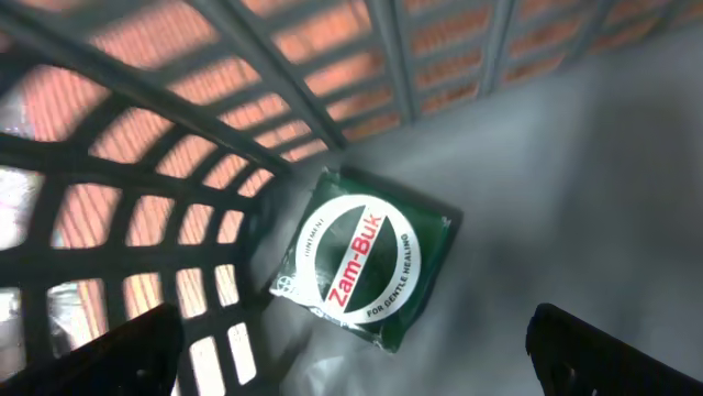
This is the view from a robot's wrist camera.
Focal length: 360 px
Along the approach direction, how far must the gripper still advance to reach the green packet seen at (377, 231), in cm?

Approx. 6.6 centimeters

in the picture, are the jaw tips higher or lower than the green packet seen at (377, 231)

Lower

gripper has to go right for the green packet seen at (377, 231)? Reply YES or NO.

YES

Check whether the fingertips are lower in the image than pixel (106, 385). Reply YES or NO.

NO

